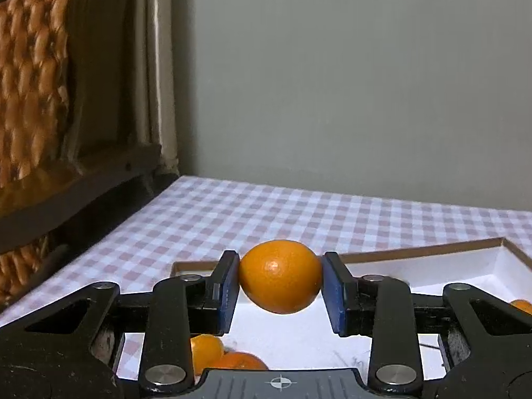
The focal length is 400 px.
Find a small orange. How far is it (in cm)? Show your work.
Position in the image: (279, 274)
Endpoints: (280, 239), (280, 313)
Size in the image = 313 - 239 = 74 px
Actual size ≈ 2.8 cm
Distance = focal length * actual size / size in the image = 400 * 2.8 / 74 = 15.1 cm
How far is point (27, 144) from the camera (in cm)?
51.0
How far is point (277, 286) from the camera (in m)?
0.14
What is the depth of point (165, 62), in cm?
62.1
